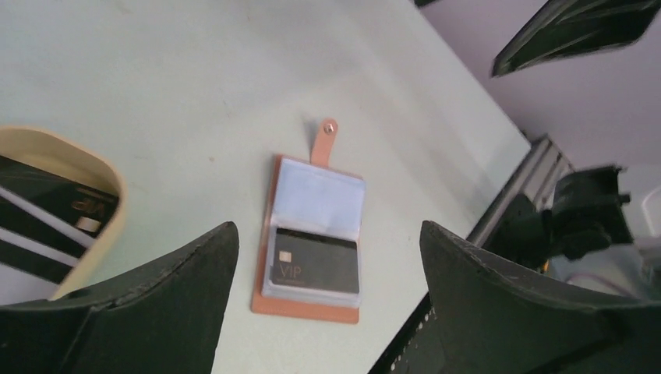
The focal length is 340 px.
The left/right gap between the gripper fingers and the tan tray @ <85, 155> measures 174 mm left.
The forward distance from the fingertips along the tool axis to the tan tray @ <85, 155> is 87 mm.
